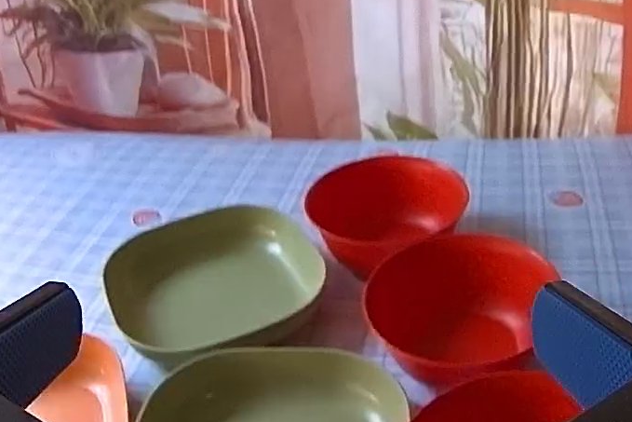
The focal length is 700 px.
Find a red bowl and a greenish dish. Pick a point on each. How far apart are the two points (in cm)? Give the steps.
Red bowl: pixel (377, 205), depth ≈ 55.5 cm
Greenish dish: pixel (227, 277), depth ≈ 51.3 cm
Gap in the image plane ≈ 12.5 cm
Depth gap = 55.5 - 51.3 = 4.2 cm
Straight-line distance = sqrt(gap in the image plane^2 + depth gap^2) = sqrt(12.5^2 + 4.2^2) = 13.2 cm
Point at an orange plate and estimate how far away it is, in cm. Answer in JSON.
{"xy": [83, 402], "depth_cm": 40.5}
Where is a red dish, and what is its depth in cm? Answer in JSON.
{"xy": [496, 415], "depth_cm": 33.5}
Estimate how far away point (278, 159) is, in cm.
68.8
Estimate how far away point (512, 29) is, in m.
0.700
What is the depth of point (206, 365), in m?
0.395
